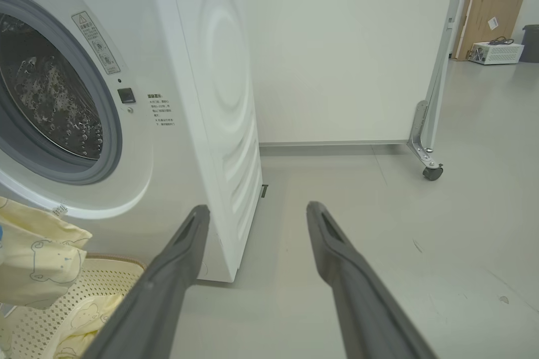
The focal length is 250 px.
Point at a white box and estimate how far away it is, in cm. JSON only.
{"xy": [494, 52], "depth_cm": 207.0}
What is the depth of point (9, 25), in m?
0.433
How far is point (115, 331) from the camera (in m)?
0.059
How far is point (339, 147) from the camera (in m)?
1.142
